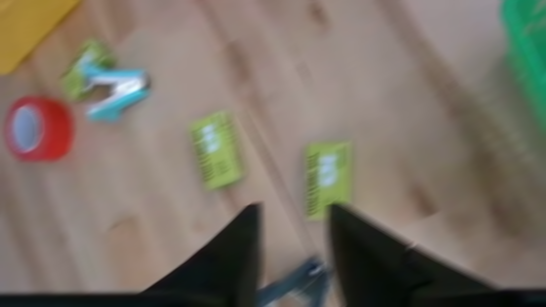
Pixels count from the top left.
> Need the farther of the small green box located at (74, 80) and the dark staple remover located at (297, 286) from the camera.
The small green box
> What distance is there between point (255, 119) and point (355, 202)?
9.4 cm
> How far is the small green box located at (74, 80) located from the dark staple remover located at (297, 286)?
25.9 cm
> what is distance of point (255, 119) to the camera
25.9 cm
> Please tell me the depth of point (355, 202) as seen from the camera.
23.3 cm
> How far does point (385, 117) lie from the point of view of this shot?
22.7 cm
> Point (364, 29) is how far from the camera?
23.2 cm
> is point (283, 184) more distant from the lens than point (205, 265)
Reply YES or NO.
YES
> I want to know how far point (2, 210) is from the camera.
36.2 cm
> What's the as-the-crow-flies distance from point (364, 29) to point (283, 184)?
11.9 cm
